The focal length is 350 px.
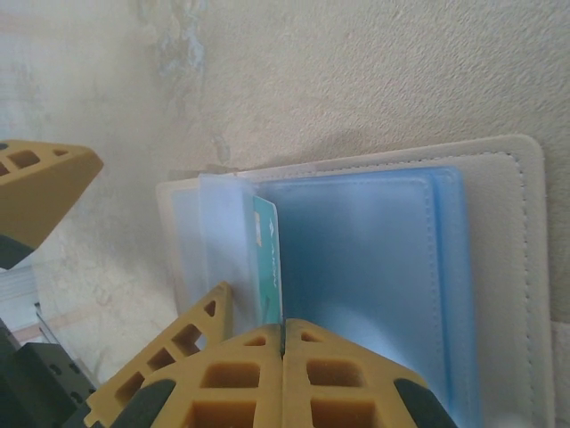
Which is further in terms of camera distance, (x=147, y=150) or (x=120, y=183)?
(x=120, y=183)

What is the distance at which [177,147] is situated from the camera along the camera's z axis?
6.88 inches

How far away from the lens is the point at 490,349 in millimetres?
82

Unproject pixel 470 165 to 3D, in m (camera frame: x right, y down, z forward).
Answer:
(0.044, -0.011, 0.082)

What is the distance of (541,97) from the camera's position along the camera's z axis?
0.070 m

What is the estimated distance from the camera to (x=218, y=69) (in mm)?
141

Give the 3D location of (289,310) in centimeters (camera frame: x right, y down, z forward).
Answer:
(0.2, 3.7, 13.0)

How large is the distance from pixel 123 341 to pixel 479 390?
28.8cm

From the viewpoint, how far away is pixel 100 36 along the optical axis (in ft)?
0.708

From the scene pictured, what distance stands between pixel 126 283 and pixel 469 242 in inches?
9.73

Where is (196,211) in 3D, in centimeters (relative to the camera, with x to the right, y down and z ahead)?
(-4.2, 0.0, 16.9)

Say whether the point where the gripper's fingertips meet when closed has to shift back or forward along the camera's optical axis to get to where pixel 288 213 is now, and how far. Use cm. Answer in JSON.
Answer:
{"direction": "forward", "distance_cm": 2.8}

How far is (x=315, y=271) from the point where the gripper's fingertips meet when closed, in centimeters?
2.9

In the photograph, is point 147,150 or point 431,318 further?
point 147,150

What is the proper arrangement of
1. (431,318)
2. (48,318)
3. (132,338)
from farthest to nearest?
(48,318) → (132,338) → (431,318)

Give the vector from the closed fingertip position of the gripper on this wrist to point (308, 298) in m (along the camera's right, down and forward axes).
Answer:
(0.008, -0.004, 0.027)

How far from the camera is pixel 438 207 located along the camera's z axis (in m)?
0.086

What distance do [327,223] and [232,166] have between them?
0.055m

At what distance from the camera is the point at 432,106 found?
8.6cm

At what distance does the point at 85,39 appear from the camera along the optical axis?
0.765 ft

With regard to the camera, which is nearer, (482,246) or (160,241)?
(482,246)

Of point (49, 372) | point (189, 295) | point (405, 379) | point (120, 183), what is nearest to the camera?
point (405, 379)

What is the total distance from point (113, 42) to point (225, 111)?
114mm

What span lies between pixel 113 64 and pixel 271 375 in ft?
0.697

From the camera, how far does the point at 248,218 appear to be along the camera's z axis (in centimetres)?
13.8

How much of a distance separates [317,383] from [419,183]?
53mm

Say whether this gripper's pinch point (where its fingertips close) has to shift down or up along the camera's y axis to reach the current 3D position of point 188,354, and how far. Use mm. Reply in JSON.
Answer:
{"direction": "down", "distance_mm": 18}
